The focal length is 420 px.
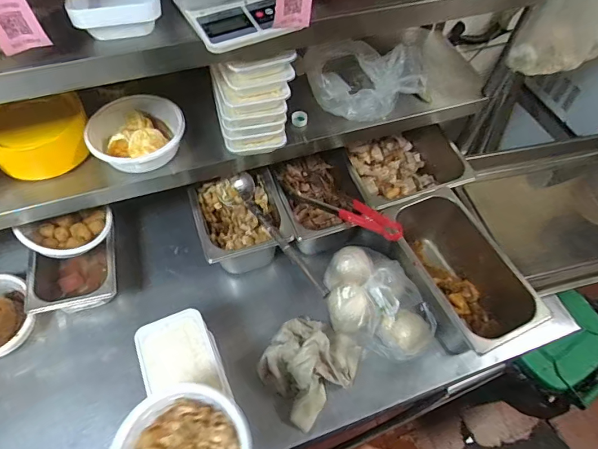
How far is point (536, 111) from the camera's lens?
139.6 cm

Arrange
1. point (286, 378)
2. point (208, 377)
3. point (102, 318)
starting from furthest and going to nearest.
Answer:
1. point (102, 318)
2. point (286, 378)
3. point (208, 377)

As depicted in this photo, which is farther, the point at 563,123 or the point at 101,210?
the point at 563,123

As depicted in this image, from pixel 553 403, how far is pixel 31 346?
1.338 meters

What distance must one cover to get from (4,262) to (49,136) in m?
0.344

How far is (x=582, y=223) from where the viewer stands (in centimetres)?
135.2

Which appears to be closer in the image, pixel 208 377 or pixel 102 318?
pixel 208 377

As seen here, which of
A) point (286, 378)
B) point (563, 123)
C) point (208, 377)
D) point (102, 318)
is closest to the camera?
point (208, 377)

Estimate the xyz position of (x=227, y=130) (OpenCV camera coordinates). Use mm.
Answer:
(-124, -164, 734)

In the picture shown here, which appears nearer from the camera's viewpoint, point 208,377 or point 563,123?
point 208,377

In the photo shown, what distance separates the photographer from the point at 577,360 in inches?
47.71

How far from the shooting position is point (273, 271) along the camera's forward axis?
0.911 meters

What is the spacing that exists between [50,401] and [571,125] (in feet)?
5.026

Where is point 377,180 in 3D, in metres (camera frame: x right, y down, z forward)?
(0.193, -0.109, 1.034)

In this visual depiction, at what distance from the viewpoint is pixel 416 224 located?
3.336 ft

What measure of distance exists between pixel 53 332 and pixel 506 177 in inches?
51.13

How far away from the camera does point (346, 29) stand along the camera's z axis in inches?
44.85

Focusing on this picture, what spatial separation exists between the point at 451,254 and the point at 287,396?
47.2 centimetres

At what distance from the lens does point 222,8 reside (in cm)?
57.8

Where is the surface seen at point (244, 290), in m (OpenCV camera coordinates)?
(-0.120, 0.144, 0.921)

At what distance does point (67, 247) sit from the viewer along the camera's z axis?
814mm

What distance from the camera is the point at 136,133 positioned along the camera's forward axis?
0.748 metres

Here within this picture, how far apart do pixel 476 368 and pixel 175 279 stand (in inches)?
26.08
